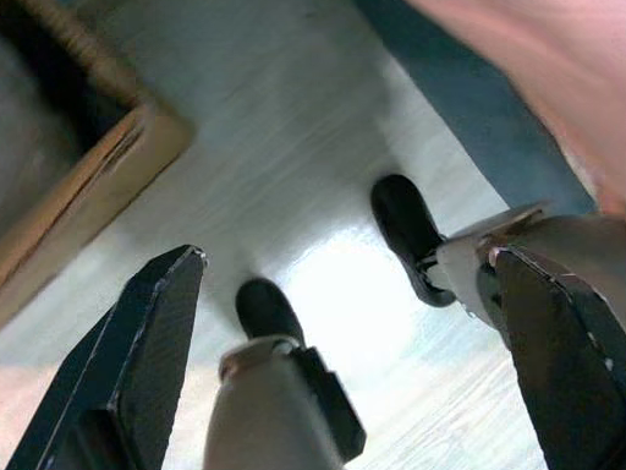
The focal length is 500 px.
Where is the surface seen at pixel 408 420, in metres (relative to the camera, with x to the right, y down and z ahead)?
(0.134, 0.259, 0.700)

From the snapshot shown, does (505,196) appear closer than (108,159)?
No

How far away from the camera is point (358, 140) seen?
66.3 cm

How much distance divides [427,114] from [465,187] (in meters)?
0.12

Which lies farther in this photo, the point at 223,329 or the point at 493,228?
the point at 223,329

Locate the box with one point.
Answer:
(37, 202)

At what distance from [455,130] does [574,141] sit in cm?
43.2

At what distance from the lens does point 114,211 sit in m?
0.55

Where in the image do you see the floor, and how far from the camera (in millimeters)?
(289, 141), 650 millimeters

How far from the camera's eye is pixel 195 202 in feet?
2.10

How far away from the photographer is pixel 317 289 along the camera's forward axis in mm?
675

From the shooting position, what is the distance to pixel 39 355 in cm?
64.3

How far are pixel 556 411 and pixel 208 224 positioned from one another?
0.59 meters

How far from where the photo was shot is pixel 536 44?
19.3 centimetres

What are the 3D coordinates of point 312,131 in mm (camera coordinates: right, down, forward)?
(-1, -139, 653)

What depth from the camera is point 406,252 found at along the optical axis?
633mm

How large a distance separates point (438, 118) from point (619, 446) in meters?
0.64

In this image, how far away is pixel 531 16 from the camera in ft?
0.60

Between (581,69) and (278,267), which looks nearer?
(581,69)
